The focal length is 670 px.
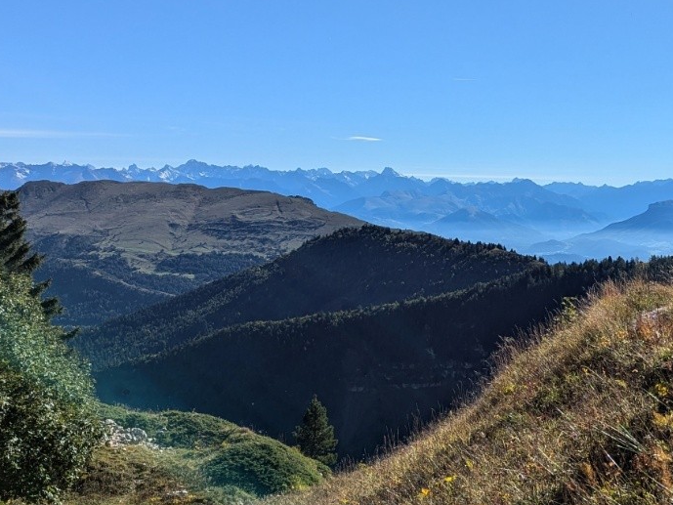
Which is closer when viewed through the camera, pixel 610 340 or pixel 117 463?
pixel 610 340

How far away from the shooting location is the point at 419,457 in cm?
1097

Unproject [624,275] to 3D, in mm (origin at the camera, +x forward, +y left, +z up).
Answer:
(17977, -8314, -636)

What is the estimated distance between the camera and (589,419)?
638 centimetres

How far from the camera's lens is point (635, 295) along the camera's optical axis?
14.0 metres

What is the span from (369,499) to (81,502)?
20.7 metres

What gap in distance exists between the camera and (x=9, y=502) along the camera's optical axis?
23.4m

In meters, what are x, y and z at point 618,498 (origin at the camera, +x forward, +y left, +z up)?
(4.20, -1.95, -1.70)

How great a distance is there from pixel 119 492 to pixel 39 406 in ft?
25.8

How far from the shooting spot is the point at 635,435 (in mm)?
5425

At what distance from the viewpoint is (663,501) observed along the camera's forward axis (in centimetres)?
387

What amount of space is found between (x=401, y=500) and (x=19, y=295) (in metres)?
21.2

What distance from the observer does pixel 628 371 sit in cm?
795

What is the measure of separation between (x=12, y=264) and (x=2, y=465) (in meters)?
29.2

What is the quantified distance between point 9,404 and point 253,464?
77.8 ft

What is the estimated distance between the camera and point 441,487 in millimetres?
7947

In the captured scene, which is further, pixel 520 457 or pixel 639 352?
pixel 639 352

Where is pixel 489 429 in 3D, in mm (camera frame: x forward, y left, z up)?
(9719, -2346, -2686)

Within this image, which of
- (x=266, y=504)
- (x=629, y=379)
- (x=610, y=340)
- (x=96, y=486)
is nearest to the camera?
(x=629, y=379)

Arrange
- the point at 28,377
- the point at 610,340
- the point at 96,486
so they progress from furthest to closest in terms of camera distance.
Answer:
the point at 96,486 > the point at 28,377 > the point at 610,340

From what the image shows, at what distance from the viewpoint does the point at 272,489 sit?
42.0 m

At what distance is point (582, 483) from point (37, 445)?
906 inches

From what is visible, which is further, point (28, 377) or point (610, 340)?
point (28, 377)
